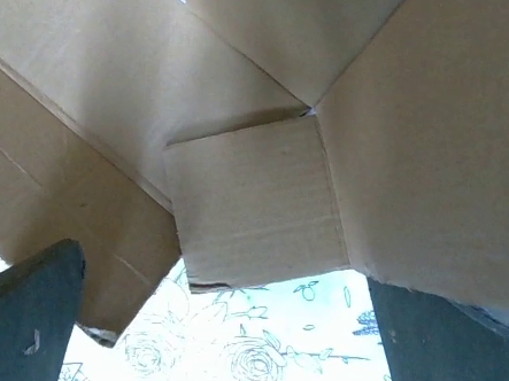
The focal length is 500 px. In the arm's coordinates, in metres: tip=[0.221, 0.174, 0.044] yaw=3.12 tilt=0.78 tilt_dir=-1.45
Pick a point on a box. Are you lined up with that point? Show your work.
Box: at (98, 62)
Going straight down, the gripper lands at: (239, 220)
Gap right in the image ≈ -0.049 m
Gap up in the image ≈ 0.059 m
Image right, in the arm's axes = (cos(yaw), sin(yaw)) = (cos(3.12), sin(3.12)) = (-1.000, 0.022)
Image up, in the arm's axes = (-sin(yaw), cos(yaw)) = (-0.022, -1.000)
Move = gap right × image right + gap up × image up = -0.049 × (-1.000, 0.022) + 0.059 × (-0.022, -1.000) = (0.048, -0.060) m
Target = tip + move = (0.221, 0.174) + (0.048, -0.060) = (0.269, 0.114) m
Length of the move = √(0.048² + (-0.060)²) = 0.077 m
Lined up (within 0.02 m)? 0.077 ≥ 0.02, so no
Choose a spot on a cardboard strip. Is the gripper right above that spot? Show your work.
Cardboard strip: at (253, 201)
Going straight down, the gripper lands at: (239, 220)
Gap right in the image ≈ 0.008 m
Gap up in the image ≈ 0.011 m
Image right, in the arm's axes = (cos(yaw), sin(yaw)) = (cos(3.12), sin(3.12)) = (-1.000, 0.022)
Image up, in the arm's axes = (-sin(yaw), cos(yaw)) = (-0.022, -1.000)
Move = gap right × image right + gap up × image up = 0.008 × (-1.000, 0.022) + 0.011 × (-0.022, -1.000) = (-0.008, -0.011) m
Target = tip + move = (0.221, 0.174) + (-0.008, -0.011) = (0.213, 0.163) m
Length of the move = √((-0.008)² + (-0.011)²) = 0.014 m
Lined up (within 0.02 m)? 0.014 < 0.02, so yes
